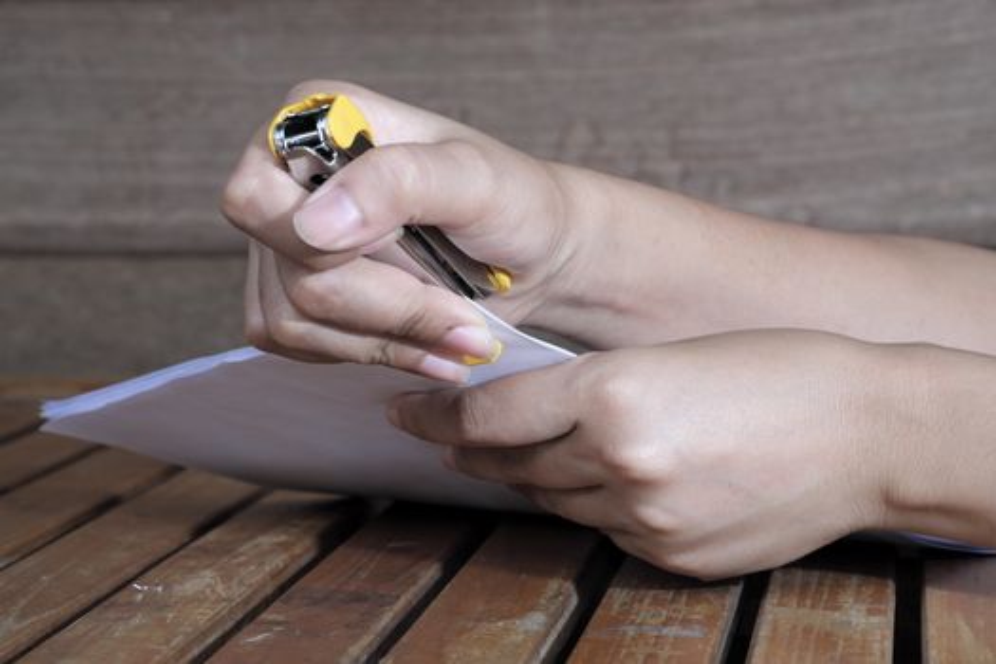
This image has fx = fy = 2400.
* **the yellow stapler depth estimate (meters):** 0.632
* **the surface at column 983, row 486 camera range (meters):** 0.706
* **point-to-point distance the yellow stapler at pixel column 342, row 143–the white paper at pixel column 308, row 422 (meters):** 0.143
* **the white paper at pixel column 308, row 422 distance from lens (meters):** 0.751
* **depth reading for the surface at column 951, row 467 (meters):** 0.704
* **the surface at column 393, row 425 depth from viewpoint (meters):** 0.738
